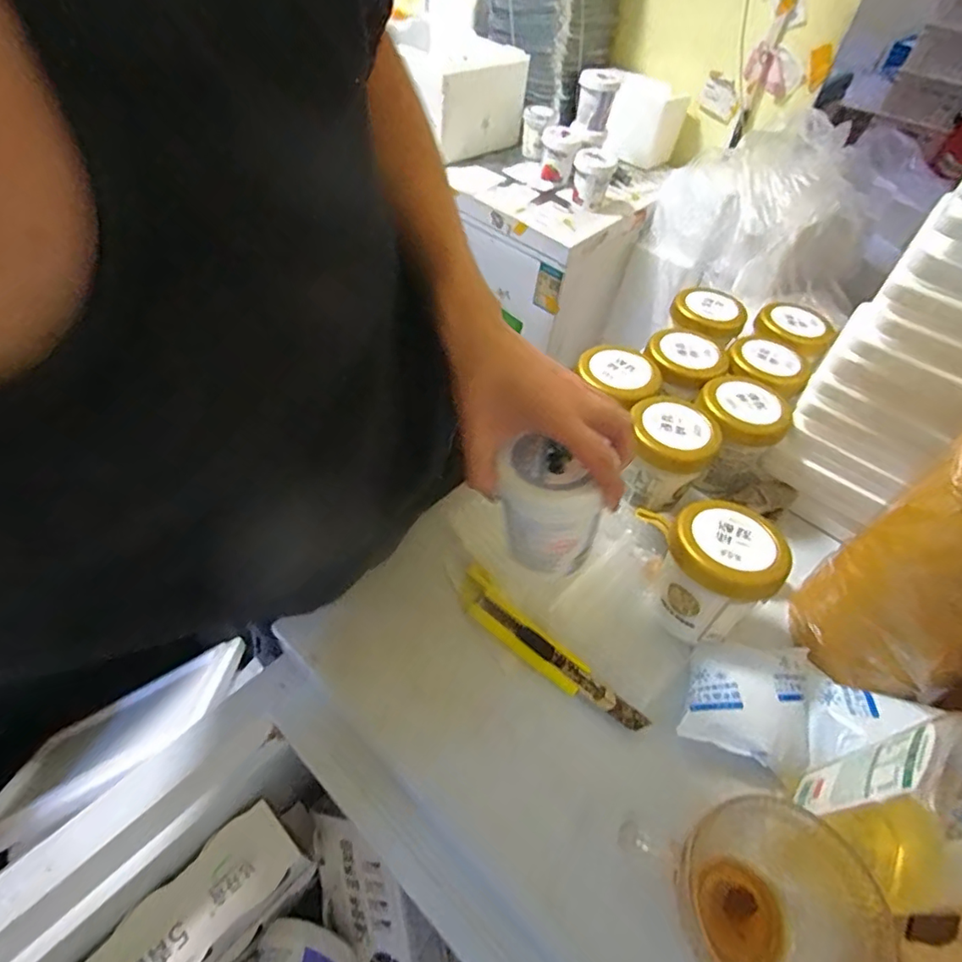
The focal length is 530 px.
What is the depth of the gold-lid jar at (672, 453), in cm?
54.5
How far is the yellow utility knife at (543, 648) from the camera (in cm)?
46.1
